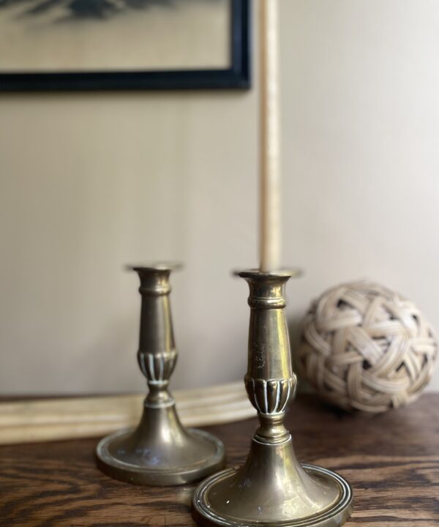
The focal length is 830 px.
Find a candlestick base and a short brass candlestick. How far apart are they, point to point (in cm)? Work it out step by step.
Candlestick base: at (273, 493), depth ≈ 61.4 cm
Short brass candlestick: at (271, 442), depth ≈ 62.7 cm
Offset in the image plane ≈ 3.5 cm
Depth offset = 62.7 - 61.4 = 1.3 cm
Straight-line distance = sqrt(offset in the image plane^2 + depth offset^2) = sqrt(3.5^2 + 1.3^2) = 3.7 cm
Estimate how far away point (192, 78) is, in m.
0.93
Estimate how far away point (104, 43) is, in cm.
93.7
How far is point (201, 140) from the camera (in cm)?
95.2
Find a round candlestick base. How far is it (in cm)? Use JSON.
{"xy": [160, 459], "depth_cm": 70.9}
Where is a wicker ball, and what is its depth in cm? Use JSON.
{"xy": [366, 348], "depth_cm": 79.0}
